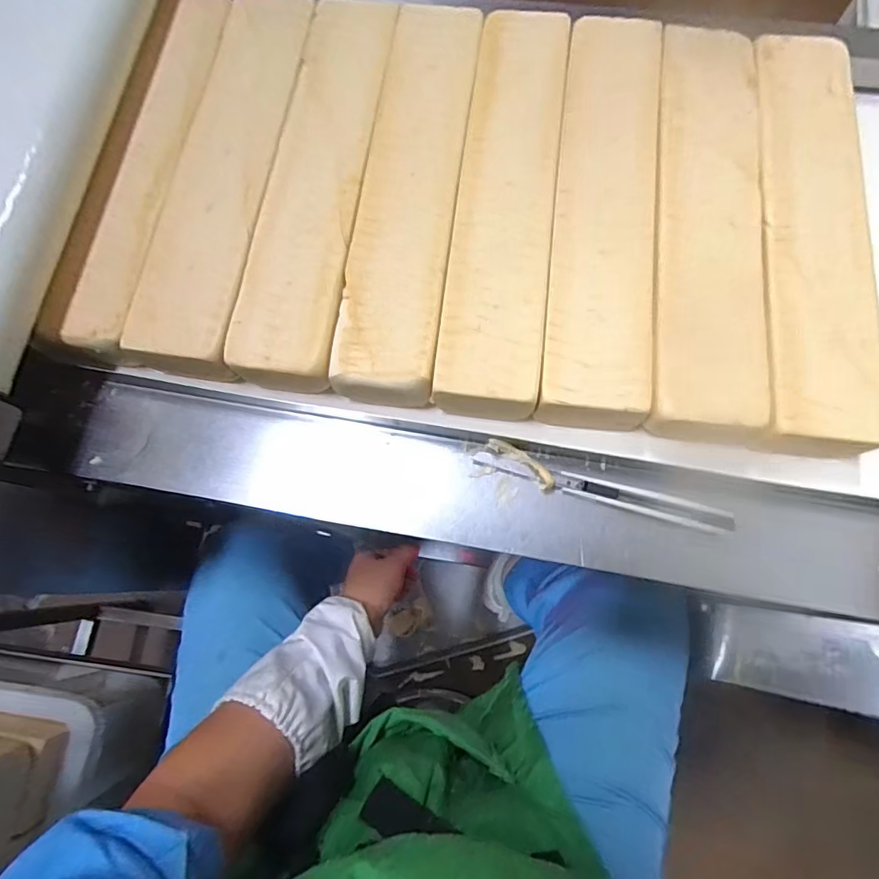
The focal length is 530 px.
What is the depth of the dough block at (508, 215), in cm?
43.7
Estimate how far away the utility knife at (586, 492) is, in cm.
39.3
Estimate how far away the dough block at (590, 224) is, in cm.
43.0
